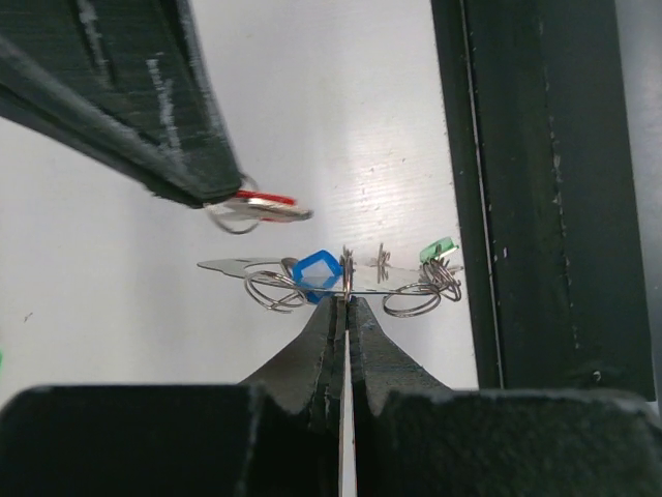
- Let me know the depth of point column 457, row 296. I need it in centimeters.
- 38.8 centimeters
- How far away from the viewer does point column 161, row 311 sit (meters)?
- 0.419 meters
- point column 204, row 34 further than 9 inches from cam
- yes
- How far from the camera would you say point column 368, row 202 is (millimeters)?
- 402 millimeters
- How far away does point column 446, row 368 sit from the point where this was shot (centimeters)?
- 38.9 centimeters
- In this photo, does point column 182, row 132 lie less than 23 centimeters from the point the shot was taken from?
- yes
